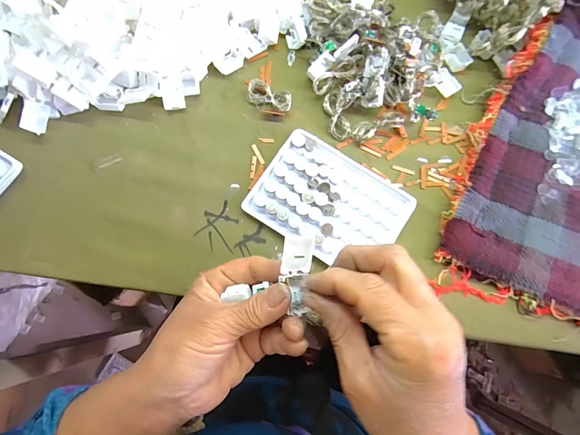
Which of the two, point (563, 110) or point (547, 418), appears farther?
point (547, 418)

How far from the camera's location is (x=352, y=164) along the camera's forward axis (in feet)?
1.025

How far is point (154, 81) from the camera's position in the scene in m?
0.302

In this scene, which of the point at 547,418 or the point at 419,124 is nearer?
the point at 419,124

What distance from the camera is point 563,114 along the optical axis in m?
0.317

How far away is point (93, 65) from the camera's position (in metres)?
0.293

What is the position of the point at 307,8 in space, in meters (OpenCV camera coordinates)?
(0.017, -0.208, 0.335)

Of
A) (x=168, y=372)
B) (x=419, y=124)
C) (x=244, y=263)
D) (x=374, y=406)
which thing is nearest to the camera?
(x=374, y=406)

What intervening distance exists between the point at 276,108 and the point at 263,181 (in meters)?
0.073

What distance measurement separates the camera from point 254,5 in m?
0.330

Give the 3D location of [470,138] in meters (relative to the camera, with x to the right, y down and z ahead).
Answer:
(0.173, -0.076, 0.322)

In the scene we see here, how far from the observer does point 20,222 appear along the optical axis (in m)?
0.284

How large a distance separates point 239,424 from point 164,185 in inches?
8.96

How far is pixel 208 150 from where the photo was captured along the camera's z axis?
0.308m

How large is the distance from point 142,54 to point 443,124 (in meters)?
0.288

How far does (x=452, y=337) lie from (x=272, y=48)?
303 millimetres

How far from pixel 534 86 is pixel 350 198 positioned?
0.203 metres

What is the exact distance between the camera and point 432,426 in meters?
0.161

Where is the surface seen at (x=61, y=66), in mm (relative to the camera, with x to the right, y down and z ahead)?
(-193, -128, 284)

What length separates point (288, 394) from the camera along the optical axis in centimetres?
36.4

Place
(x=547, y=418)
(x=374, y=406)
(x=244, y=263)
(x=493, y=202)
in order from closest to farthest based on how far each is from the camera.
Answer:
(x=374, y=406) < (x=244, y=263) < (x=493, y=202) < (x=547, y=418)

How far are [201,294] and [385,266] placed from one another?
128 millimetres

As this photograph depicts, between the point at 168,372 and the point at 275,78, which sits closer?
the point at 168,372
